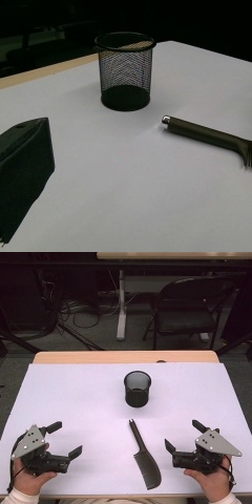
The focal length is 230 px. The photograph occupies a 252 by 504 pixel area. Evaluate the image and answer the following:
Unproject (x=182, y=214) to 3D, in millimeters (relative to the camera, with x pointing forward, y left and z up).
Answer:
(211, -53, -84)

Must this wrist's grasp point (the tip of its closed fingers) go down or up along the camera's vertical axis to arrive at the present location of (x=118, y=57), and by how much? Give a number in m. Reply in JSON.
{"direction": "up", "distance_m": 0.095}

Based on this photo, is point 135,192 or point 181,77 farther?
point 181,77

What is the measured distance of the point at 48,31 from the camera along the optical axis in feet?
5.157

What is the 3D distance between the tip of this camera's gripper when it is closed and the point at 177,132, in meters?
0.199

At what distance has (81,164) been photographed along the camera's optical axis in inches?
10.63

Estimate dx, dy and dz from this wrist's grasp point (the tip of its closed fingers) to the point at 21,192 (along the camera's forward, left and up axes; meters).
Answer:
(-0.036, 0.053, -0.019)

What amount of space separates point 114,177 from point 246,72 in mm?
421

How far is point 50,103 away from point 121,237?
0.258m

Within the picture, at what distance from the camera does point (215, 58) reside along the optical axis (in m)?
0.570

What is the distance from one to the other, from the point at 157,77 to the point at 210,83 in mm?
110

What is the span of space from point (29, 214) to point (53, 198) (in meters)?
0.024

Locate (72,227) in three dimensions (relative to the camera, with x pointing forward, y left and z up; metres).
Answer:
(0.206, 0.047, -0.090)

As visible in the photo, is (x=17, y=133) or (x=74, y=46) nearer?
(x=17, y=133)

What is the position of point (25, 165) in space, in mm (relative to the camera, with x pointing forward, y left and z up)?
(75, 31, -12)

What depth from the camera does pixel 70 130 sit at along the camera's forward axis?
0.323 meters

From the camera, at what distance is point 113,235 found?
0.198 m

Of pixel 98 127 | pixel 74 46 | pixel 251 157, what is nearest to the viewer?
pixel 251 157

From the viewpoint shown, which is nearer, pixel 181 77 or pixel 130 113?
pixel 130 113

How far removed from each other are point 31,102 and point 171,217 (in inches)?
11.46

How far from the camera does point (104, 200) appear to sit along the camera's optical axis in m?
0.229

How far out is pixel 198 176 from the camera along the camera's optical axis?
250 millimetres

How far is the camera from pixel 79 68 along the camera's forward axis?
50.5cm

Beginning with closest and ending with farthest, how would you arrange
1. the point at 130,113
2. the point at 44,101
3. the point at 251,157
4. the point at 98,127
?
the point at 251,157, the point at 98,127, the point at 130,113, the point at 44,101

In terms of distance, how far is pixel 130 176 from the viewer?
0.829 feet

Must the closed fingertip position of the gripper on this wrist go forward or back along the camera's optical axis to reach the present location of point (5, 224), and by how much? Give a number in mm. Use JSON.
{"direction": "back", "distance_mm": 44}

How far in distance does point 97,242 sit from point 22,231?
66 millimetres
